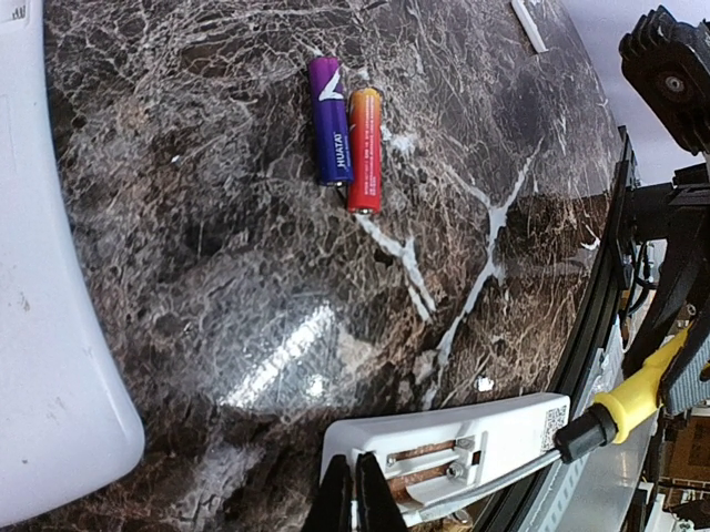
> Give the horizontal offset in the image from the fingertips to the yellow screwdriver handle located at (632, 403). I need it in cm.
right by 8.8
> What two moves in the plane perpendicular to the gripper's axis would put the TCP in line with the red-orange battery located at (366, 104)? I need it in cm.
right by 0.4, then up by 8.8
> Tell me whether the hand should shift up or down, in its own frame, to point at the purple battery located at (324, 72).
up
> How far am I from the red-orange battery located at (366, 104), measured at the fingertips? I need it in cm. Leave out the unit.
11.0
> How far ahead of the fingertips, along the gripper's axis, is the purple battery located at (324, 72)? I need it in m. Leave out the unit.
0.062
